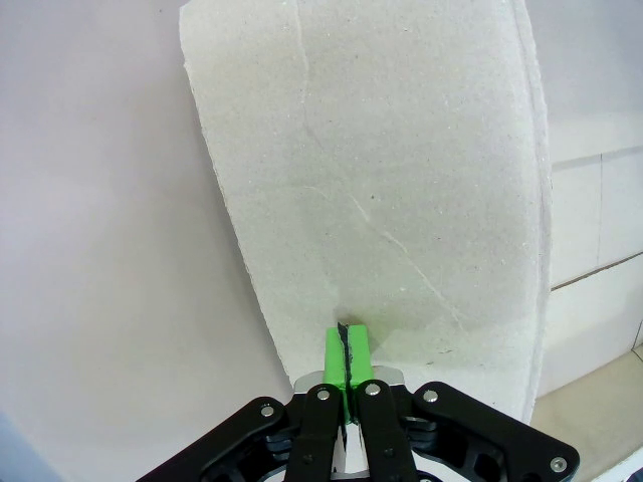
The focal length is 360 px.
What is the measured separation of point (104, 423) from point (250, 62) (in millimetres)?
311

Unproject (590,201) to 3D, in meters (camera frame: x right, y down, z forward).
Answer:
(0.189, -0.030, 0.204)

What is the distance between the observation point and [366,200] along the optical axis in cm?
13.3

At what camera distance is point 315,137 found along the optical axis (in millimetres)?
127

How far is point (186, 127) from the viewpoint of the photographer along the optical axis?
0.584ft

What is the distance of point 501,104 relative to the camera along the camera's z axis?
11.1 cm

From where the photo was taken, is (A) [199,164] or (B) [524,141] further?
(A) [199,164]

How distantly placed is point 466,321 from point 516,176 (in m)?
0.064

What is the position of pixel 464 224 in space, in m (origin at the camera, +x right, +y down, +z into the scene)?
(0.054, -0.008, 0.130)

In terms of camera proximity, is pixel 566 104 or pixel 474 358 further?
pixel 566 104

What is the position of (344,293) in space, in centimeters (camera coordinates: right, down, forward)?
(1.0, 2.0, 15.0)

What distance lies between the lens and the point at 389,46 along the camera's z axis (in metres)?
0.110

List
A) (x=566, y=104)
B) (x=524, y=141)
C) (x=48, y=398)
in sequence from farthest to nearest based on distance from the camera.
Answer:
(x=48, y=398) > (x=566, y=104) > (x=524, y=141)

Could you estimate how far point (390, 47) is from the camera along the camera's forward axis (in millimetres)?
110

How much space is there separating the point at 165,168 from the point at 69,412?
0.253 meters

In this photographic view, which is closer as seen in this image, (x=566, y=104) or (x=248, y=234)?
(x=248, y=234)

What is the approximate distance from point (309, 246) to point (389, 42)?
8.3 cm

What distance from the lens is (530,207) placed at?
0.123 metres

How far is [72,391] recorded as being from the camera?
0.796 feet

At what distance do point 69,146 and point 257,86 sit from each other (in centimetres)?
13.6

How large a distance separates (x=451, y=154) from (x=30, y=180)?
24.1cm

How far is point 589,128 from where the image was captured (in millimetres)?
186

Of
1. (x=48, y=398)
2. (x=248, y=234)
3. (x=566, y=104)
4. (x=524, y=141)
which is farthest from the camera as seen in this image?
(x=48, y=398)
